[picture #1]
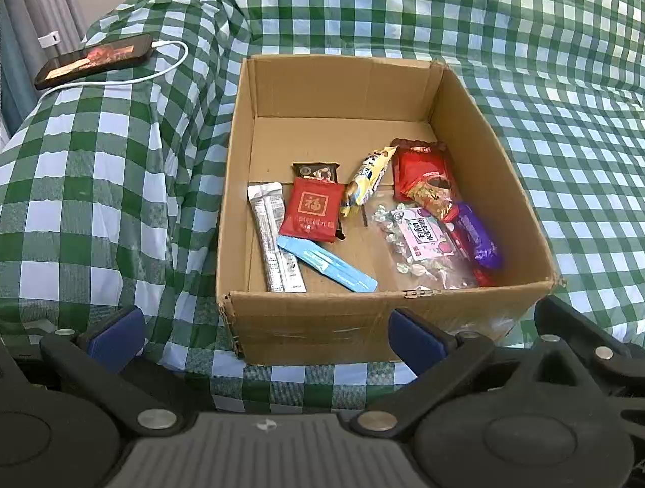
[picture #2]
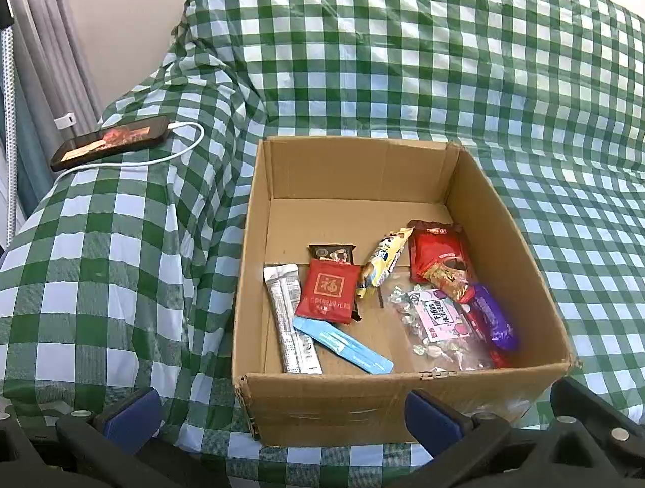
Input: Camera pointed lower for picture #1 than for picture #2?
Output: yes
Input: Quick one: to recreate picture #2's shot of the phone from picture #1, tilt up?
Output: yes
